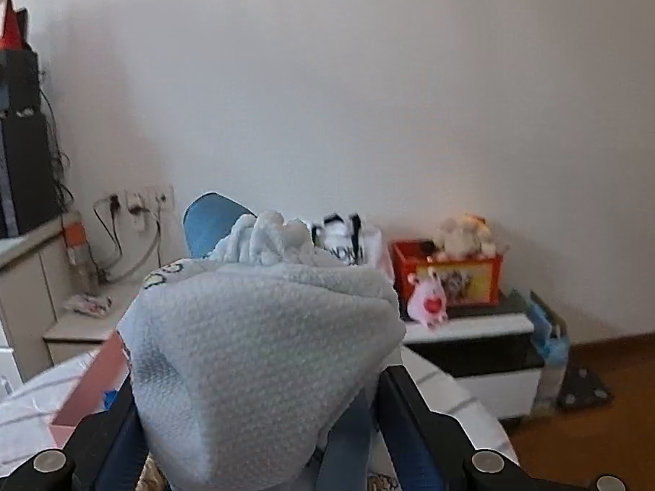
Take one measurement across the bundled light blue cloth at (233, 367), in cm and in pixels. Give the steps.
True span ≈ 6.6 cm
Edges: (157, 464), (326, 251)
Span in pixels = sqrt((326 - 157)^2 + (464 - 251)^2) = 272 px
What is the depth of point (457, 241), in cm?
130.2
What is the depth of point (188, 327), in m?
0.09
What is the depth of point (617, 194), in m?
1.34
